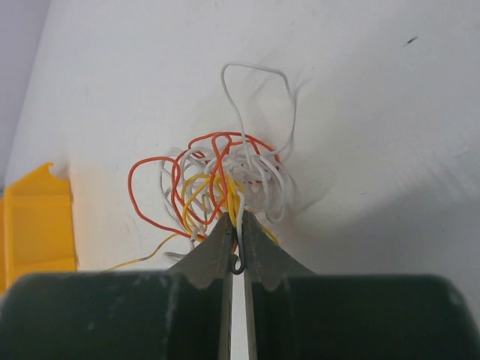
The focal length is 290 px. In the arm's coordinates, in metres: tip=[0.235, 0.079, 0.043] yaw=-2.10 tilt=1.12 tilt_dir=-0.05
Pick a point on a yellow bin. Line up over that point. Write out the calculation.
Yellow bin: pixel (37, 228)
Going straight down, the gripper lands at: (278, 215)
Error right in the picture ≈ -0.356 m
Error up in the picture ≈ -0.030 m
Picture right, in the arm's axes = (cos(yaw), sin(yaw)) = (cos(-2.10), sin(-2.10)) = (-0.505, -0.863)
Picture up, in the arm's axes = (-sin(yaw), cos(yaw)) = (0.863, -0.505)
Move = error right × picture right + error up × picture up = -0.356 × (-0.505, -0.863) + (-0.030) × (0.863, -0.505) = (0.154, 0.322) m
Goal = tip + move = (0.235, 0.079) + (0.154, 0.322) = (0.389, 0.401) m
Length of the move = √(0.154² + 0.322²) = 0.357 m
Already lined up (within 0.02 m)? 0.357 ≥ 0.02, so no
